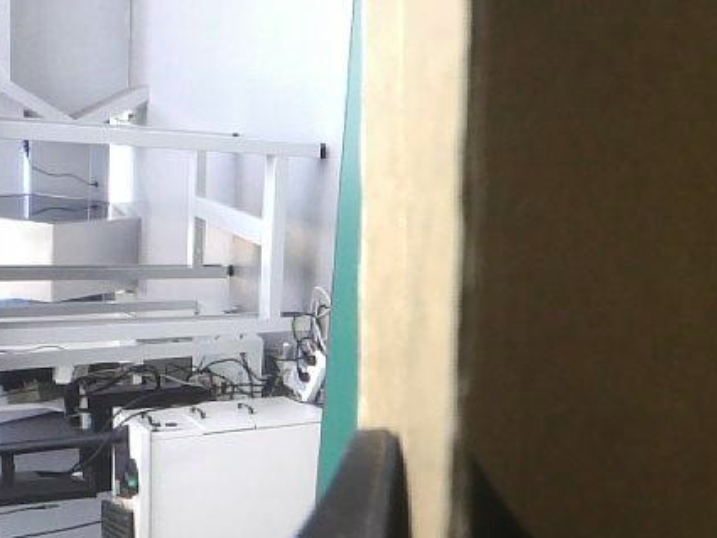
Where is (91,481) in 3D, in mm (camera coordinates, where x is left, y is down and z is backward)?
(760, 609, -2447)

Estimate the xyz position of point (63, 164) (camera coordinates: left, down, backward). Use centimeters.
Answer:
(125.1, -44.6, -364.0)

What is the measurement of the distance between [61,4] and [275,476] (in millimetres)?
2284

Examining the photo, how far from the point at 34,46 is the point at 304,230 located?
1846 millimetres

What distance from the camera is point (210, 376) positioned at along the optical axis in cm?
273.1

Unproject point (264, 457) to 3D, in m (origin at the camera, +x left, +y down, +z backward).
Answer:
(0.269, 0.542, -2.408)

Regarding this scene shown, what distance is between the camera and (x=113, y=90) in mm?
3704

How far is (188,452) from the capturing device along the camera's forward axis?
2315mm

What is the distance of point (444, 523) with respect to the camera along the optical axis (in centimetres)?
8.8

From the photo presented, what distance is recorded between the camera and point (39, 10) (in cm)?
354.9

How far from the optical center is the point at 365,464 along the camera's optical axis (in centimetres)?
10.3

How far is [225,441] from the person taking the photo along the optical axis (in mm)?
2354

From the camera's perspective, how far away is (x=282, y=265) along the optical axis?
249.9 cm

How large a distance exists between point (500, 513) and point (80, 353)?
2496mm

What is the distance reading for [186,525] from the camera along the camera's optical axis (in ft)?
7.685

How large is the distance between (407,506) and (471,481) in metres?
0.010
